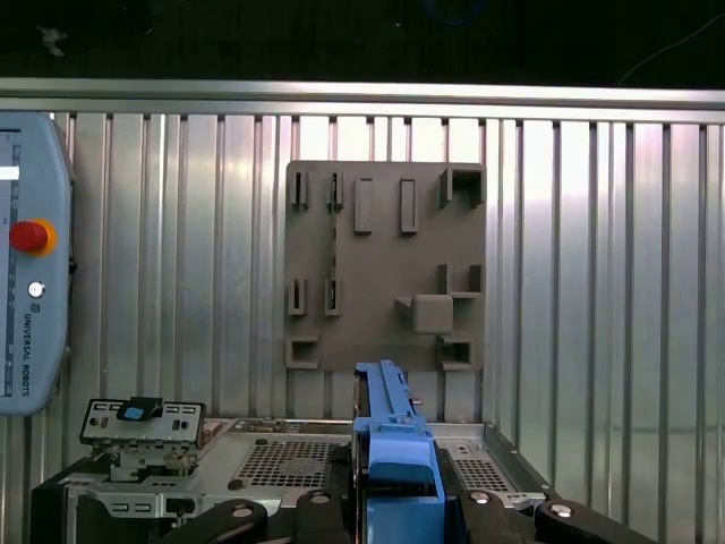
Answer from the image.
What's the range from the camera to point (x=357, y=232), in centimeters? 45.5 cm.
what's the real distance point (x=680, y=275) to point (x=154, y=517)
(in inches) 21.2 in.
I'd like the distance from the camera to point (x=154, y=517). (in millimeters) 298 mm.
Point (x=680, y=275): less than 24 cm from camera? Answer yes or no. No.
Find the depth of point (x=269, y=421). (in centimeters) 44.9 cm.
